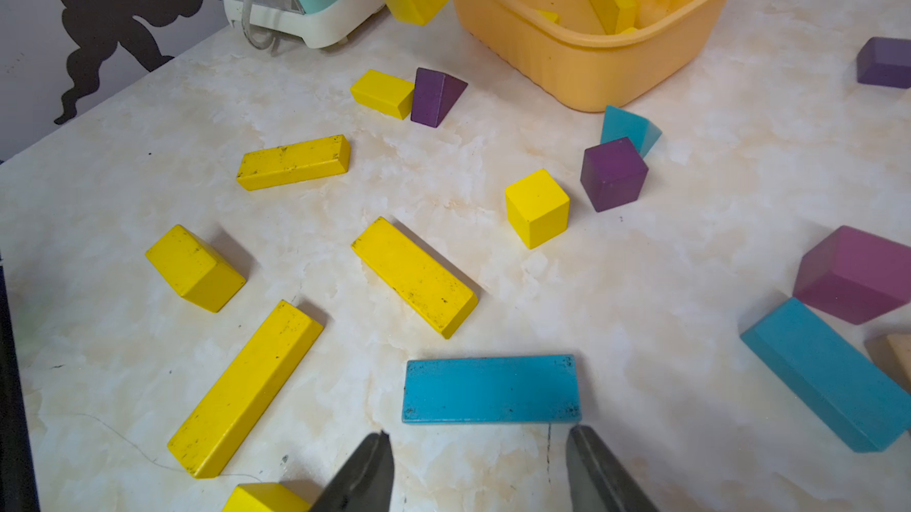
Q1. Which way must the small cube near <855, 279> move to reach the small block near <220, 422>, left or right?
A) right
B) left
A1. B

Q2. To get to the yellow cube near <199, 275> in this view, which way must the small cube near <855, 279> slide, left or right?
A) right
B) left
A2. B

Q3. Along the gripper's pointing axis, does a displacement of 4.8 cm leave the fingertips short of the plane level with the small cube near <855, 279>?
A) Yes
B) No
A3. A

